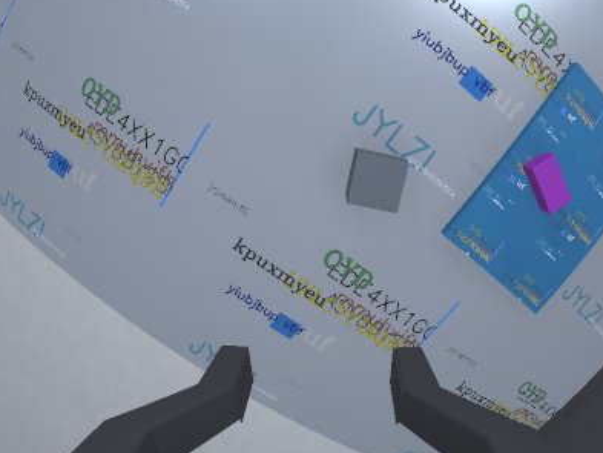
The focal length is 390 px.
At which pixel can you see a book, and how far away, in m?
(513, 209), 0.337 m

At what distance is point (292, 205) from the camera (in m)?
0.365

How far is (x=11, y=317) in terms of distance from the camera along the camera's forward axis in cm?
140.2

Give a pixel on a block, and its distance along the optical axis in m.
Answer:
(546, 183), 0.305 m

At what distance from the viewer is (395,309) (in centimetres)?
38.9

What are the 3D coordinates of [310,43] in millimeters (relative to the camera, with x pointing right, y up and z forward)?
(6, 162, 320)

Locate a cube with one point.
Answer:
[376, 180]

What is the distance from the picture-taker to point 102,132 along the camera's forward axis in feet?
1.175

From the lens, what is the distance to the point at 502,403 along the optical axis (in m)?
0.419

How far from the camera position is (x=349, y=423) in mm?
441

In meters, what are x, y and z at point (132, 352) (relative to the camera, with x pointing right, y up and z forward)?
(-0.666, -0.486, 1.373)

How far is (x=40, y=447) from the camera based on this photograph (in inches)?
66.94

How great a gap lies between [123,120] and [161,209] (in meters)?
0.099

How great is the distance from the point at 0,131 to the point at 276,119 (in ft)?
1.133

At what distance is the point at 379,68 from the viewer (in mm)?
321
